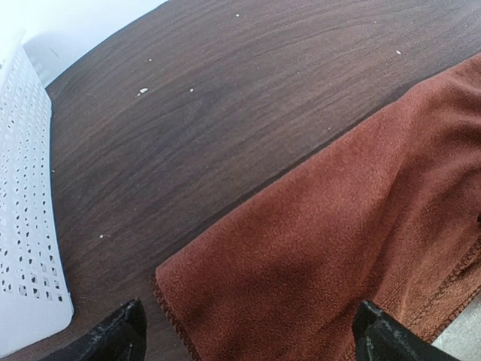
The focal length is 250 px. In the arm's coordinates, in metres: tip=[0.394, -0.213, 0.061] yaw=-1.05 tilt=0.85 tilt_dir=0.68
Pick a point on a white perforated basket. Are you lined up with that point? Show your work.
White perforated basket: at (39, 274)
Going straight down, the gripper lands at: (262, 311)
Offset right in the image ≈ -0.146 m
Offset up in the image ≈ 0.007 m
Image right, in the arm's axes = (cos(yaw), sin(yaw)) = (cos(-1.05), sin(-1.05)) = (0.498, -0.867)
Image up, in the arm's axes = (-sin(yaw), cos(yaw)) = (0.867, 0.498)
Move = offset right × image right + offset up × image up = -0.146 × (0.498, -0.867) + 0.007 × (0.867, 0.498) = (-0.067, 0.130) m
Target = tip + move = (0.394, -0.213) + (-0.067, 0.130) = (0.327, -0.083) m
Distance to move = √((-0.067)² + 0.130²) = 0.146 m
Lined up (within 0.02 m)? 0.146 ≥ 0.02, so no
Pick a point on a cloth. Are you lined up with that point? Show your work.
Cloth: at (374, 219)
Going straight down, the gripper lands at: (262, 311)
Offset right in the image ≈ 0.067 m
Offset up in the image ≈ 0.048 m
Image right, in the arm's axes = (cos(yaw), sin(yaw)) = (cos(-1.05), sin(-1.05)) = (0.498, -0.867)
Image up, in the arm's axes = (-sin(yaw), cos(yaw)) = (0.867, 0.498)
Move = offset right × image right + offset up × image up = 0.067 × (0.498, -0.867) + 0.048 × (0.867, 0.498) = (0.075, -0.034) m
Target = tip + move = (0.394, -0.213) + (0.075, -0.034) = (0.469, -0.247) m
Distance to move = √(0.075² + (-0.034)²) = 0.082 m
Lined up (within 0.02 m)? 0.082 ≥ 0.02, so no
